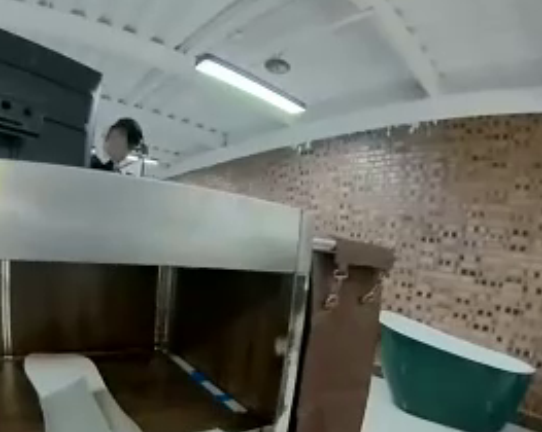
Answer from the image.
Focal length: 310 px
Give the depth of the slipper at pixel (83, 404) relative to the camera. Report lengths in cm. approximately 29.2 cm
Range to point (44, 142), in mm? approximately 846 mm
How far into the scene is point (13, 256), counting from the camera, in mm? approximately 185 mm
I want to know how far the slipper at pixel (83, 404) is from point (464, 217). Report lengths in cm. approximately 309.2 cm
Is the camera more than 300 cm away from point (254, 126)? yes
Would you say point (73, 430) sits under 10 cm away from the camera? no
